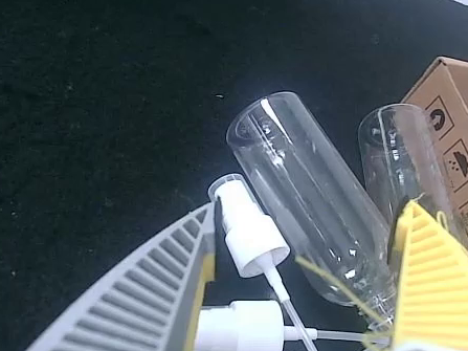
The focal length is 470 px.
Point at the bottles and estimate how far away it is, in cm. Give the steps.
Location: (313, 193)
Edge pixels: (283, 235), (360, 184)
Span in the image = √((360 − 283)² + (235 − 184)²) = 92 px
Physical span ≈ 4.0 cm
Depth = focal length × physical span / span in the image = 470 × 4.0 / 92 = 20.4 cm
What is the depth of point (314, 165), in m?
0.203
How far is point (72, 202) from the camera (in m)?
0.189
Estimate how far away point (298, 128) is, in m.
0.209
